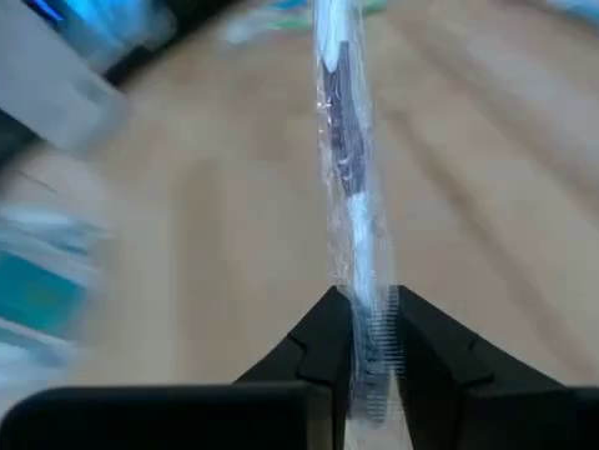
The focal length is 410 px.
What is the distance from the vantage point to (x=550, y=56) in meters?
0.235

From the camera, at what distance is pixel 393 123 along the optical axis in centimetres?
27.2

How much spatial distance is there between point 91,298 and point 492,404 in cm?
34.6

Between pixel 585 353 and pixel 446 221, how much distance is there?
0.289 feet

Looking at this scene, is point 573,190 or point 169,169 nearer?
point 573,190

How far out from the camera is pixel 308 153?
0.300 meters

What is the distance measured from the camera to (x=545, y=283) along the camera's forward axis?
0.169 metres

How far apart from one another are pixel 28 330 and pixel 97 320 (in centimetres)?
4.3

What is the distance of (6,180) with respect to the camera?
1.937 feet

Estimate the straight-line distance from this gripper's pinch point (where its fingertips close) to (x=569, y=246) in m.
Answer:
0.122

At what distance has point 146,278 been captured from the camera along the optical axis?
0.314 meters

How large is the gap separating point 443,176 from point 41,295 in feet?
0.985

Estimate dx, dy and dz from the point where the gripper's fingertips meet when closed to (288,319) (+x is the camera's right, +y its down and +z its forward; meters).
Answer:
(-0.024, 0.033, 0.120)

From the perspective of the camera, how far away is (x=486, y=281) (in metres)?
0.183

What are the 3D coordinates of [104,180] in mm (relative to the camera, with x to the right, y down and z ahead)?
(-205, -47, 441)

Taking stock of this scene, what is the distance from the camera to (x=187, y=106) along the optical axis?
0.442m

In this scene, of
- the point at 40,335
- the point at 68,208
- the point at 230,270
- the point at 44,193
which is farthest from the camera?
the point at 44,193

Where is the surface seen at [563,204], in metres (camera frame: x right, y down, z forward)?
(0.127, -0.010, 0.184)

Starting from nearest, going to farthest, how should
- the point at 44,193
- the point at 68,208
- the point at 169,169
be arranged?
the point at 169,169 < the point at 68,208 < the point at 44,193

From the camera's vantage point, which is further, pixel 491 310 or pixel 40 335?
pixel 40 335

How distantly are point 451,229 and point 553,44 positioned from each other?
0.143 meters

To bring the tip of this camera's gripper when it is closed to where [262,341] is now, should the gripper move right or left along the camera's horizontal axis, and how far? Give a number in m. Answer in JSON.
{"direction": "left", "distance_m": 0.039}

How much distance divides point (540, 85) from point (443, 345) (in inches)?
8.79

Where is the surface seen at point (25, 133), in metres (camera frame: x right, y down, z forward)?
(-0.401, -0.135, 0.623)

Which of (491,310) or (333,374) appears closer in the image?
(333,374)

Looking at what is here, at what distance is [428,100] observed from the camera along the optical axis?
267mm

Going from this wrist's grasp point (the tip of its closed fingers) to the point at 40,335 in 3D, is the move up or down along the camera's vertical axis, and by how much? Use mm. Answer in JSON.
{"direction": "down", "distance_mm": 60}
